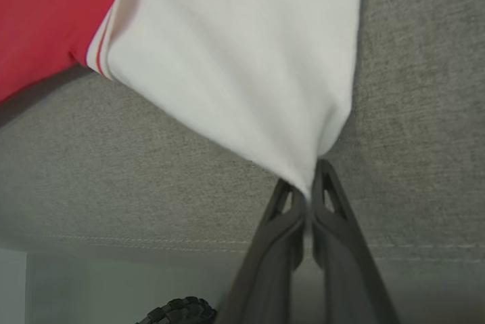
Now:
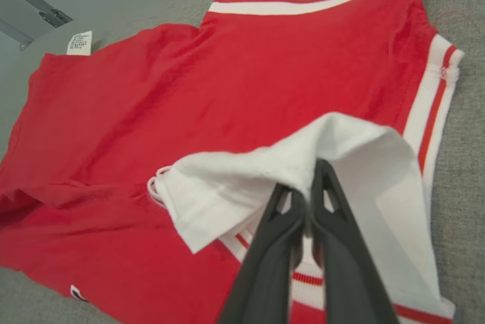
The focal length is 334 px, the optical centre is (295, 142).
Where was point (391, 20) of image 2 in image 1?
out of view
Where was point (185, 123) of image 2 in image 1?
out of view
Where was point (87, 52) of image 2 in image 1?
out of view
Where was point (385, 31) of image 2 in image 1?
out of view
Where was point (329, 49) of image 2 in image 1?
out of view
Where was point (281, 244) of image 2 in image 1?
on the gripper
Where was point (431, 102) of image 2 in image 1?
out of view
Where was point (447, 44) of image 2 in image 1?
out of view
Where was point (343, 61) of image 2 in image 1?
out of view
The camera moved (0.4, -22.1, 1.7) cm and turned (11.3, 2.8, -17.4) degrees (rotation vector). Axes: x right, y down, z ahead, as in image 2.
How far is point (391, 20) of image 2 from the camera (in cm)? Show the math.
Match in image 1: out of view, so can't triangulate
Depth ≈ 17.8 cm
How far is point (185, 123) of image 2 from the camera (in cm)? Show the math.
Match in image 1: out of view, so can't triangulate
Depth ≈ 22.6 cm
